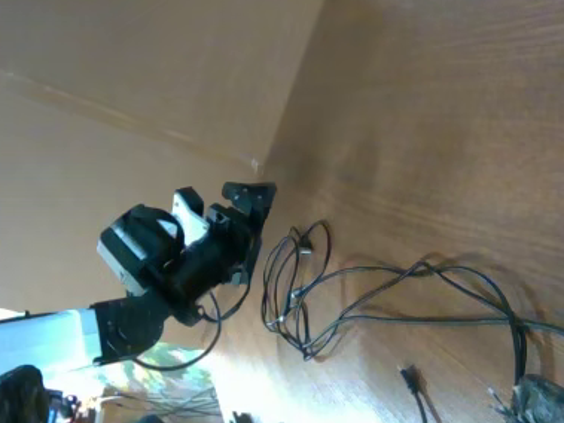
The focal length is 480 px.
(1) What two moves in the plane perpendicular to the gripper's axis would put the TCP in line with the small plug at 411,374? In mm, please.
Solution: 102 millimetres right; 204 millimetres down
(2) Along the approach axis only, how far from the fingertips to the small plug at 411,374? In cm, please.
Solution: 22.9 centimetres
